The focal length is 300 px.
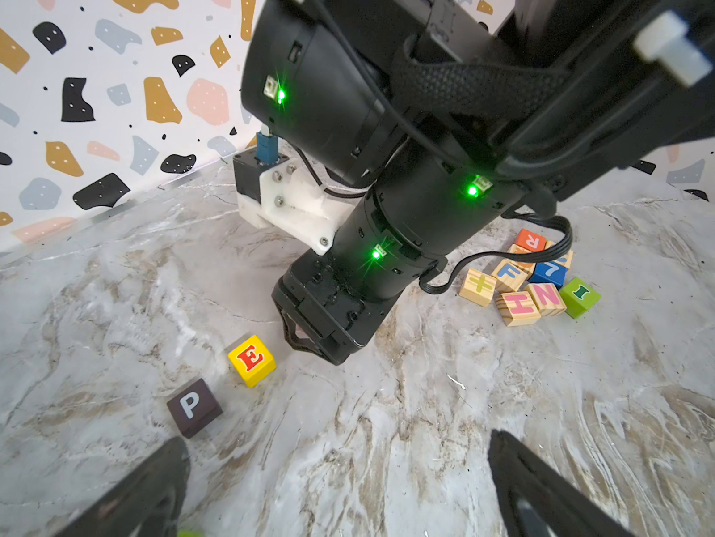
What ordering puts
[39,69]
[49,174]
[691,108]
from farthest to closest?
[49,174], [39,69], [691,108]

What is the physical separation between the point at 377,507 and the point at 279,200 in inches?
8.38

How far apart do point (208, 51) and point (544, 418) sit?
52.1 centimetres

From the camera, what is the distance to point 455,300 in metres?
0.324

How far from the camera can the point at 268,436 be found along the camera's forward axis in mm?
230

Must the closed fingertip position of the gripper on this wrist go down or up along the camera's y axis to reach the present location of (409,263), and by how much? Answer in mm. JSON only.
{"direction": "up", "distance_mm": 56}

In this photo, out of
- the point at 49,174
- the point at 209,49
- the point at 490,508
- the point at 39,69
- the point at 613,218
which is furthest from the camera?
the point at 613,218

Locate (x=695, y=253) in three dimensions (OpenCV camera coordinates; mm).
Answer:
(423, -17, 404)

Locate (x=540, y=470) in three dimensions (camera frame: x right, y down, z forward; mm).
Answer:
(46, 47, 76)

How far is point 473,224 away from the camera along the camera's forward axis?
13.9 centimetres

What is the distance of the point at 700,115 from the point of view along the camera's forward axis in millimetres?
79

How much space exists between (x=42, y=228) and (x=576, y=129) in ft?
1.629

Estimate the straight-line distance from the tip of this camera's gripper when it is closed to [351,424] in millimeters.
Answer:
163

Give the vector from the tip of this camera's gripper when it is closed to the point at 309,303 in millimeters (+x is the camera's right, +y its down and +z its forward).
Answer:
(-25, -33, 91)

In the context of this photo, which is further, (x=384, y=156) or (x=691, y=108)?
(x=384, y=156)

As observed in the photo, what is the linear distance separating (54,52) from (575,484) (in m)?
0.575

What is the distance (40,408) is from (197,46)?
387mm

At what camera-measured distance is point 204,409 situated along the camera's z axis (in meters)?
0.223

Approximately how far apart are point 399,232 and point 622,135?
0.085 meters

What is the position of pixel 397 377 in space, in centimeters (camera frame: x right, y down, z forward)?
(3.5, 9.1, 27.0)

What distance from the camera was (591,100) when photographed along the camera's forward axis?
0.281ft

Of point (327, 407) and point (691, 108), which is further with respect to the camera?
point (327, 407)

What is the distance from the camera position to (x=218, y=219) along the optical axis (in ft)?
1.179

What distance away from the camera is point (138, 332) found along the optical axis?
0.267 m

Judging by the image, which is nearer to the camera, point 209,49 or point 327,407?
point 327,407

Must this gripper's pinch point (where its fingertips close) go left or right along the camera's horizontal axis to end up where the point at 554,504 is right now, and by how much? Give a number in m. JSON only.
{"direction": "right", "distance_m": 0.048}

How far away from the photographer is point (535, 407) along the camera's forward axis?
0.878 ft
